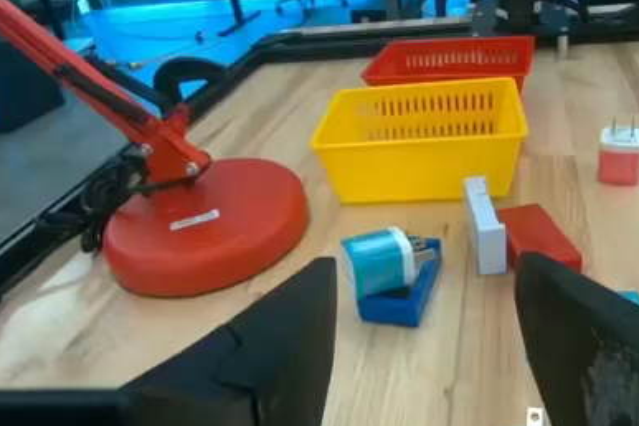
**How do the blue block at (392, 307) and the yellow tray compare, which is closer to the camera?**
the blue block

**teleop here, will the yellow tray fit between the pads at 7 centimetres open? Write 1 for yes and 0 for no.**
0

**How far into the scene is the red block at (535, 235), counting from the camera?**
32.7 centimetres

